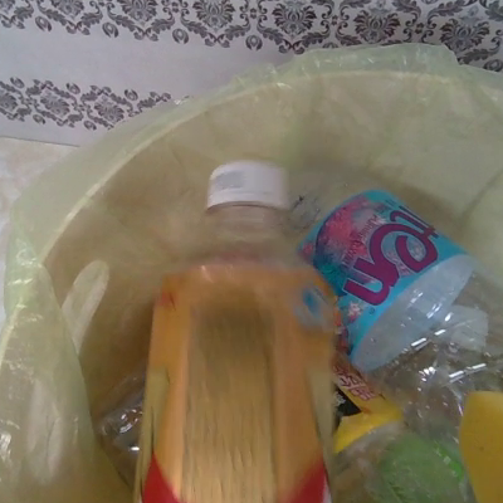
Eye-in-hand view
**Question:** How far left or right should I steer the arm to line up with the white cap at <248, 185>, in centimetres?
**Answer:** right: 1.1 cm

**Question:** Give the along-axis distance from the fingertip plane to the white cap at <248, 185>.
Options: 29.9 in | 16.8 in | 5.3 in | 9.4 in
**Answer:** 5.3 in

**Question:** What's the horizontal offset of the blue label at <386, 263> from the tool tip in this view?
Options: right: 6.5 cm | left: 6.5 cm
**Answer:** right: 6.5 cm

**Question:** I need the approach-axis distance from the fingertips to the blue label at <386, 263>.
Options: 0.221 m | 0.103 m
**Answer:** 0.103 m

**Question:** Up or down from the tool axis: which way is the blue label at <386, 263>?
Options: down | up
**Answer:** down

